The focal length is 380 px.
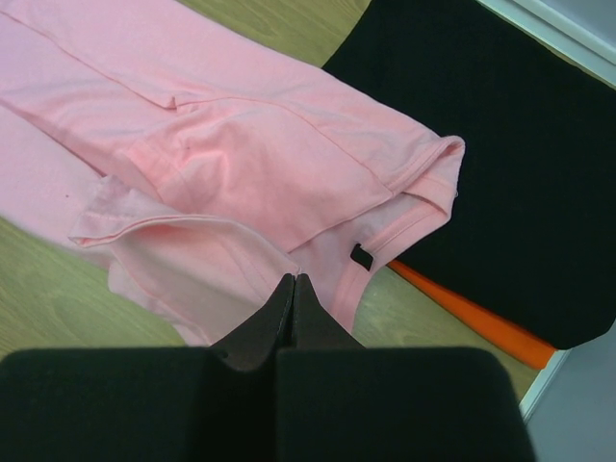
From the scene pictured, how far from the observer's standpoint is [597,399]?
28.8 centimetres

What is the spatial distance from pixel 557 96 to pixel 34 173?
434mm

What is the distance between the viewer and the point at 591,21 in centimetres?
35.6

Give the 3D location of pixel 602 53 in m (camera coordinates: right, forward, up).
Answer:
(0.280, 0.361, 0.174)

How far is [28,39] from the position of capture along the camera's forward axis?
35.3cm

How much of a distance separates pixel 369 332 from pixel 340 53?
0.778 ft

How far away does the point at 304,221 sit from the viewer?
0.304 metres

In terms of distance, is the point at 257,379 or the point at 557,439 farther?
the point at 557,439

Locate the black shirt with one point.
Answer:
(511,144)

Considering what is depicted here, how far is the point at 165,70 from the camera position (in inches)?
13.50

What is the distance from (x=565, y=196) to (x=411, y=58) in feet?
0.533

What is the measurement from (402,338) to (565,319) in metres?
0.118

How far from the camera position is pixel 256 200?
12.54 inches

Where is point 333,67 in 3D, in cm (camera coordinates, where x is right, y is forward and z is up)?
(2.0, 32.0, 14.1)

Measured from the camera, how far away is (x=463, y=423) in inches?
1.18

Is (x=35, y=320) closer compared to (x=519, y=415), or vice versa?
(x=519, y=415)

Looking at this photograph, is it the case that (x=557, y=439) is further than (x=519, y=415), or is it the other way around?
(x=557, y=439)

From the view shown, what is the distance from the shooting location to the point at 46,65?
0.349 m
